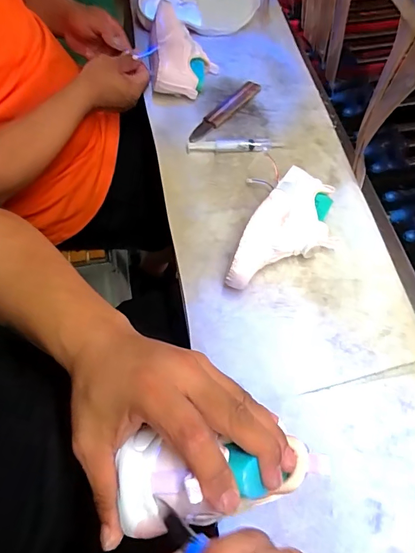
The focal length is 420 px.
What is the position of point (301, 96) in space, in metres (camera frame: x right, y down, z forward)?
(0.159, -0.296, 0.692)

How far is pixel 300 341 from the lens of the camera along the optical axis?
0.47 m

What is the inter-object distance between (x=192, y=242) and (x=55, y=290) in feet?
0.81

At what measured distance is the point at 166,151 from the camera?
2.095 feet

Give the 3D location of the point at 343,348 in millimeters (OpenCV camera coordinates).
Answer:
(156, 82, 465)

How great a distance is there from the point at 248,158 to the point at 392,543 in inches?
19.87

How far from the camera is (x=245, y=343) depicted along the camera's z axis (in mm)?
476

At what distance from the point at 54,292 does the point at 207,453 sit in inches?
7.01

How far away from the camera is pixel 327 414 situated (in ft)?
1.41

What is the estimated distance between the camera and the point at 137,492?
0.849 ft

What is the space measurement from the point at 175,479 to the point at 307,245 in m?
0.33

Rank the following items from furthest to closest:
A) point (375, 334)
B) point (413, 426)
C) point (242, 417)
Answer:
point (375, 334), point (413, 426), point (242, 417)

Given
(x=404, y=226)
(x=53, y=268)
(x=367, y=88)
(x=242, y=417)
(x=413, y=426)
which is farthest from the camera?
(x=367, y=88)

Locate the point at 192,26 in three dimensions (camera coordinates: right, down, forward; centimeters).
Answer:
(-2.3, -45.3, 78.1)

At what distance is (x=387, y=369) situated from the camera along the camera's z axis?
1.462 ft

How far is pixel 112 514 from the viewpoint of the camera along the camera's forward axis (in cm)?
26.4

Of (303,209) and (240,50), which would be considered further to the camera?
(240,50)

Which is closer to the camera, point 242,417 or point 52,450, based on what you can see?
point 242,417

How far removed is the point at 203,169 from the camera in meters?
0.62

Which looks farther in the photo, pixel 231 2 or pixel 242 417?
pixel 231 2

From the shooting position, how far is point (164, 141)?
644 millimetres

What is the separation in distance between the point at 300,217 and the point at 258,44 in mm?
434

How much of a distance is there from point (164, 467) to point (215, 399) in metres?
0.05
